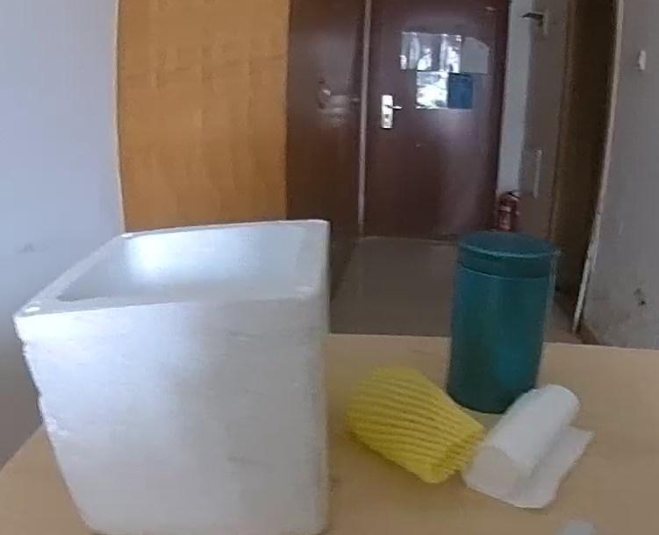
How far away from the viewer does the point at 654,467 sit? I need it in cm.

34.7 centimeters

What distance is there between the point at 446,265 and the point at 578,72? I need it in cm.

152.0 centimeters

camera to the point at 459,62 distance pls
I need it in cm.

375.7 centimeters

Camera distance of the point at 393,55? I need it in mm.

3814 millimeters

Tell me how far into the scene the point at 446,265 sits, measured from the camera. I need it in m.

3.501 meters

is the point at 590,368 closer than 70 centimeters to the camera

Yes

